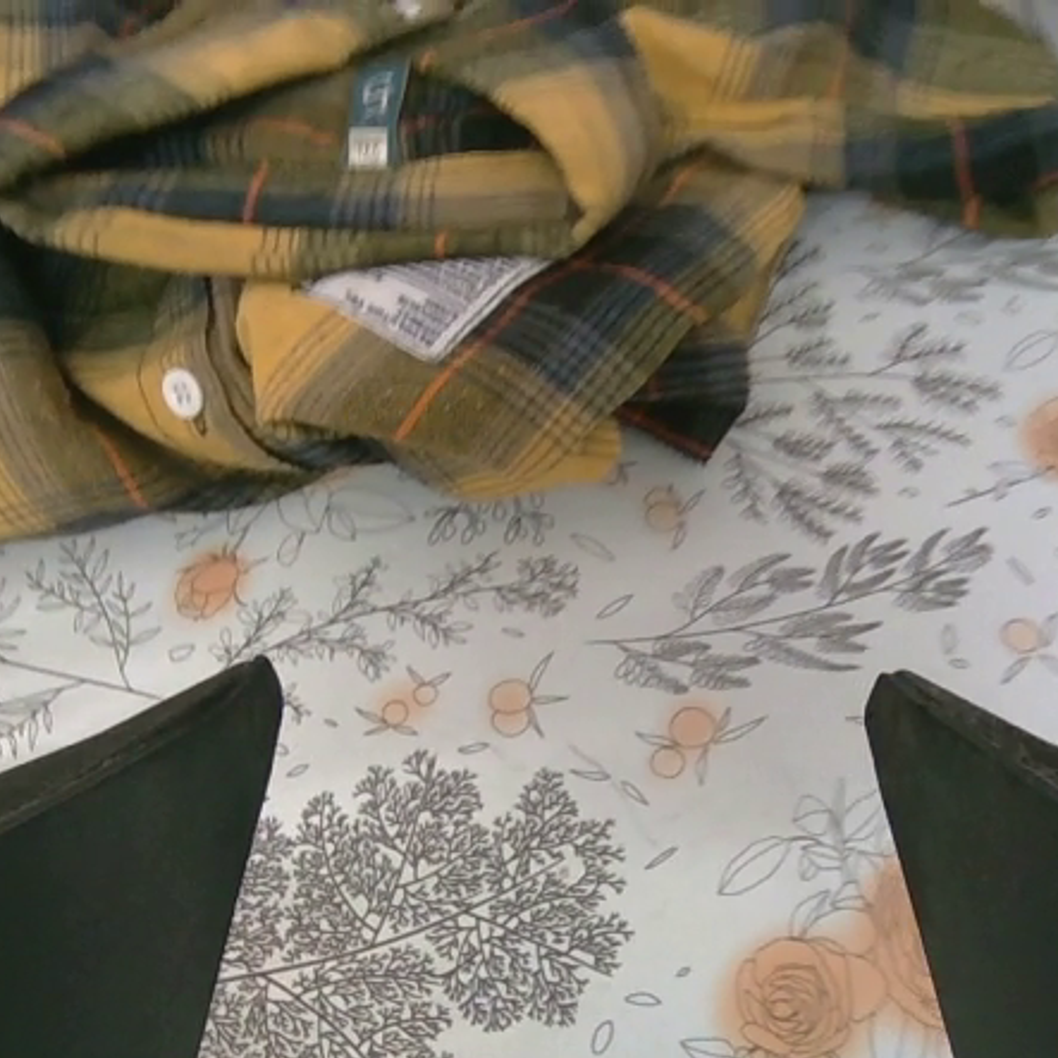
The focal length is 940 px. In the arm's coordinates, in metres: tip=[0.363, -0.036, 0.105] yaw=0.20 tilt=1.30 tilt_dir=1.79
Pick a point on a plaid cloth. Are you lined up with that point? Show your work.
Plaid cloth: pixel (87, 197)
Spot straight below the gripper: (603, 803)
Gap right in the image ≈ -0.120 m
Gap up in the image ≈ 0.129 m
Image right, in the arm's axes = (cos(yaw), sin(yaw)) = (cos(0.20), sin(0.20)) = (0.980, 0.199)
Image up, in the arm's axes = (-sin(yaw), cos(yaw)) = (-0.199, 0.980)
Move = gap right * image right + gap up * image up = -0.120 * (0.980, 0.199) + 0.129 * (-0.199, 0.980) = (-0.143, 0.103) m
New position = tip + move = (0.363, -0.036) + (-0.143, 0.103) = (0.220, 0.067) m
Distance to move = sqrt((-0.143)^2 + 0.103^2) = 0.176 m
Lined up (within 0.02 m)? 0.176 >= 0.02, so no
